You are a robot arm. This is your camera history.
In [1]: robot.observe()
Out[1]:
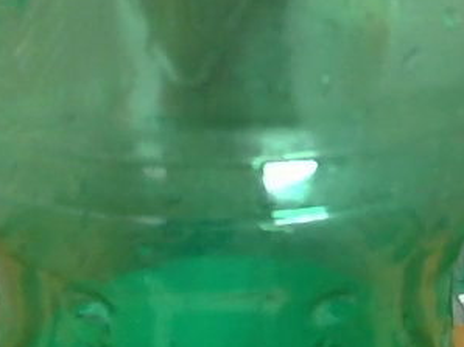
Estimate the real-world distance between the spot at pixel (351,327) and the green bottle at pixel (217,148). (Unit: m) 0.025 metres.
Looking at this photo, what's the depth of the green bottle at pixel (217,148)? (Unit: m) 0.067 metres.
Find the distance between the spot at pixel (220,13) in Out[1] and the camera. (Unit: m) 0.067 metres.
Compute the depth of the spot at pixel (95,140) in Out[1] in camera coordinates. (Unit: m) 0.068 metres.
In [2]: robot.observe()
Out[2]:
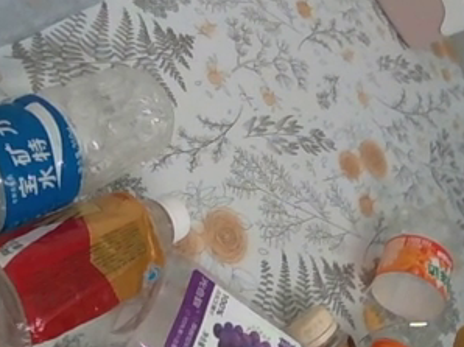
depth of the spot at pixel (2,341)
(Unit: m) 0.278 metres.
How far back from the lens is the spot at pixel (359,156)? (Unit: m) 0.581 metres.
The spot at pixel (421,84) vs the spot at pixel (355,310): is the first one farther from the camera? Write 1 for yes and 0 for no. 1
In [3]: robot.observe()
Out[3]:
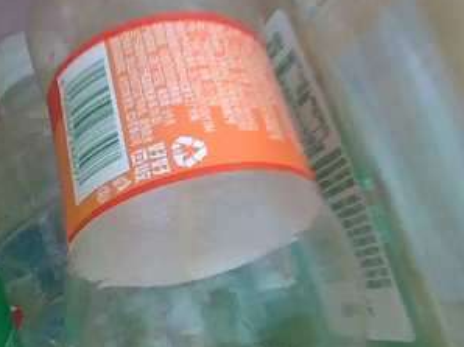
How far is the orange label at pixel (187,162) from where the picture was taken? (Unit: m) 0.119 metres.
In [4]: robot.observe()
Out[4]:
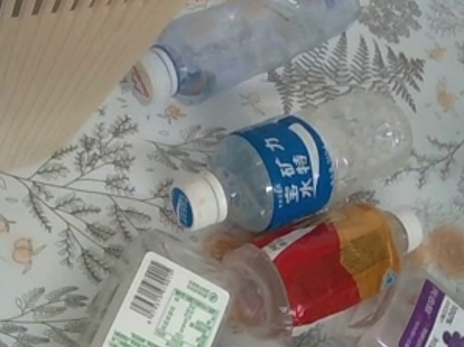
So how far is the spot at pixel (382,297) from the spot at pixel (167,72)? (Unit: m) 0.192 metres.
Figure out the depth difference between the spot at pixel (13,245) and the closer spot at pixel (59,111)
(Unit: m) 0.064 metres.
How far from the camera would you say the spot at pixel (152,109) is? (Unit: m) 0.398 metres.
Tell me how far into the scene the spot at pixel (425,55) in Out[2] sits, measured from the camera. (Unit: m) 0.742 metres.
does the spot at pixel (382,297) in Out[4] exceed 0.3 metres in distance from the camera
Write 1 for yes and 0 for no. 1
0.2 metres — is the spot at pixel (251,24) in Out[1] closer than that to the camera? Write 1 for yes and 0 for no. 1
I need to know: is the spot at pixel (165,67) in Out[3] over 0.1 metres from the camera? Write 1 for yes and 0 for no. 1
